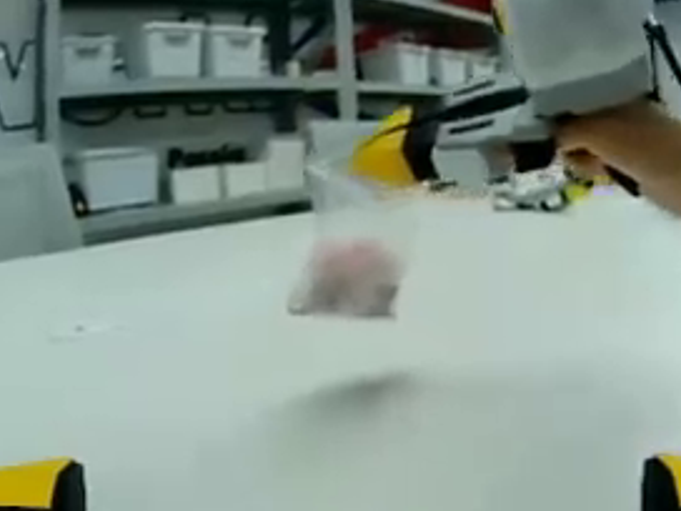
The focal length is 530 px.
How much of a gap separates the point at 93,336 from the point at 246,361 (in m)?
0.187

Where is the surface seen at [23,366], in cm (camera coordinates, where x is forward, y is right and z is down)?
(41.6, -29.0, 10.4)

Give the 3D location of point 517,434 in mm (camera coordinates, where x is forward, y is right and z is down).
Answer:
(290, 103, 107)

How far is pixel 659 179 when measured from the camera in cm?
24.0

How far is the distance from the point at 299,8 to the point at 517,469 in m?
3.319

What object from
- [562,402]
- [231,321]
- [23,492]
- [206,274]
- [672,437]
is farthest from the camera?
[206,274]

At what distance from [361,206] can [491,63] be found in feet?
12.330

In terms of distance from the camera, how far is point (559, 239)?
0.834 meters

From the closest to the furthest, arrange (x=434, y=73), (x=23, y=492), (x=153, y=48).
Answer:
(x=23, y=492), (x=153, y=48), (x=434, y=73)

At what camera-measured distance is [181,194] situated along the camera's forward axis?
252.9 cm

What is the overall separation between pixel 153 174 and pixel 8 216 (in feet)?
4.260

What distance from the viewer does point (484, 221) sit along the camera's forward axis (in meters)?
1.058

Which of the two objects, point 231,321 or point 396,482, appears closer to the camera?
point 396,482

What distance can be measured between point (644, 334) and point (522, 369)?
0.133m

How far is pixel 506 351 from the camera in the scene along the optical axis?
0.412 m

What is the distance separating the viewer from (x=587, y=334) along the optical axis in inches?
16.70

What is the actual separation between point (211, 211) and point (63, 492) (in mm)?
2490

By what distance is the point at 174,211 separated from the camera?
2374 mm

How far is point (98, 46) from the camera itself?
6.840ft

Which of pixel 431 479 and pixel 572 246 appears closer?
pixel 431 479

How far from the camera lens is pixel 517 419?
304mm

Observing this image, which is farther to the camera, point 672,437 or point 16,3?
point 16,3

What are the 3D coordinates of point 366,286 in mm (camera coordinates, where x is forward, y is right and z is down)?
(347, 17, 20)
